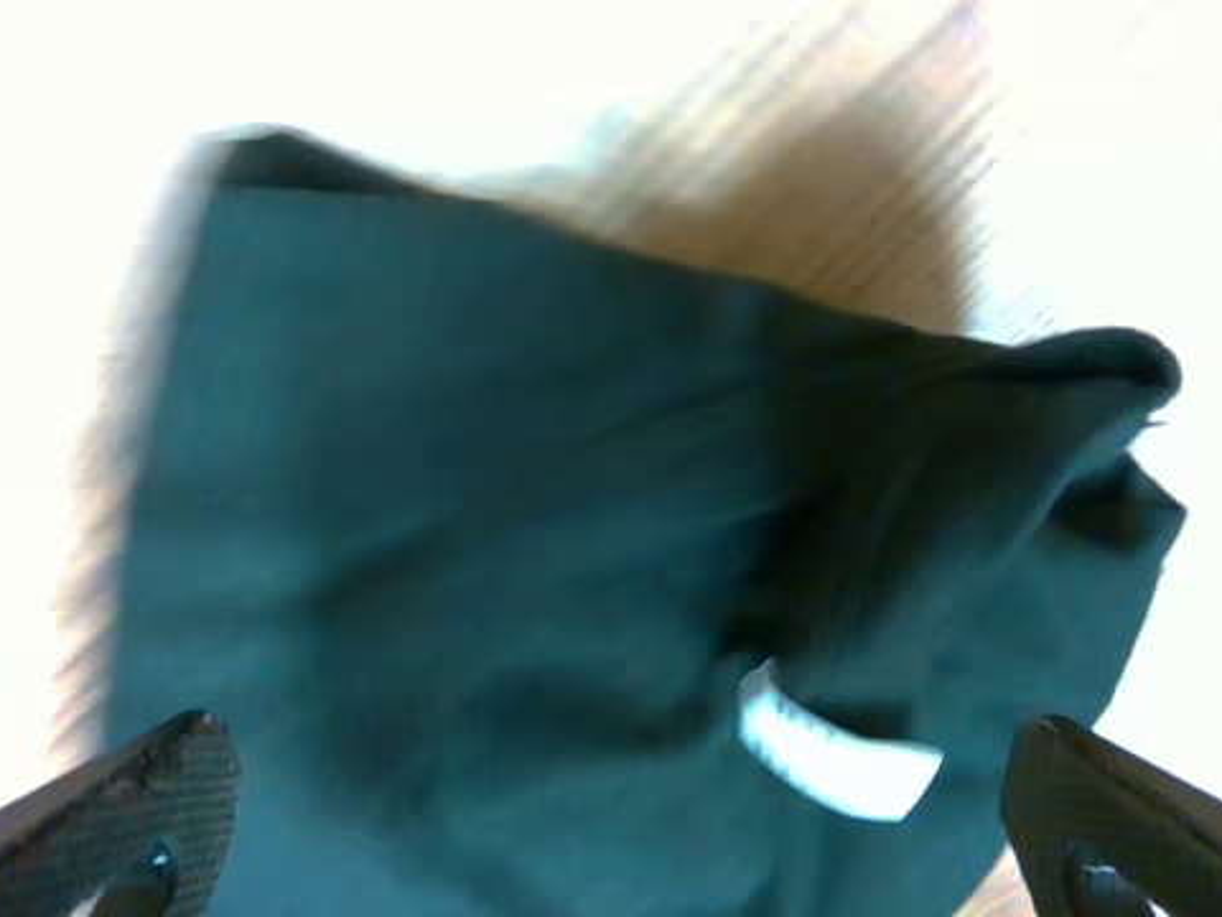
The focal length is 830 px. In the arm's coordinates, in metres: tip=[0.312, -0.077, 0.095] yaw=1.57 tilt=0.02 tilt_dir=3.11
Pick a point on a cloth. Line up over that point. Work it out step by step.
Cloth: pixel (551, 480)
Going straight down, the gripper lands at: (620, 490)
Gap right in the image ~ -0.013 m
Gap up in the image ~ 0.001 m
Image right, in the arm's axes = (cos(yaw), sin(yaw)) = (cos(1.57), sin(1.57)) = (0.001, 1.000)
Image up, in the arm's axes = (-sin(yaw), cos(yaw)) = (-1.000, 0.001)
Move = gap right * image right + gap up * image up = -0.013 * (0.001, 1.000) + 0.001 * (-1.000, 0.001) = (-0.001, -0.013) m
Target = tip + move = (0.312, -0.077) + (-0.001, -0.013) = (0.311, -0.090) m
Distance to move = sqrt((-0.001)**2 + (-0.013)**2) = 0.013 m
Lined up already (within 0.02 m)? 0.013 < 0.02, so yes
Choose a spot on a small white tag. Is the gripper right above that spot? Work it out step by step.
Small white tag: pixel (861, 775)
Going straight down, the gripper lands at: (620, 490)
Gap right in the image ~ 0.044 m
Gap up in the image ~ -0.041 m
Image right, in the arm's axes = (cos(yaw), sin(yaw)) = (cos(1.57), sin(1.57)) = (0.001, 1.000)
Image up, in the arm's axes = (-sin(yaw), cos(yaw)) = (-1.000, 0.001)
Move = gap right * image right + gap up * image up = 0.044 * (0.001, 1.000) + (-0.041) * (-1.000, 0.001) = (0.041, 0.044) m
Target = tip + move = (0.312, -0.077) + (0.041, 0.044) = (0.353, -0.033) m
Distance to move = sqrt(0.041**2 + 0.044**2) = 0.060 m
Lined up (within 0.02 m)? 0.060 >= 0.02, so no
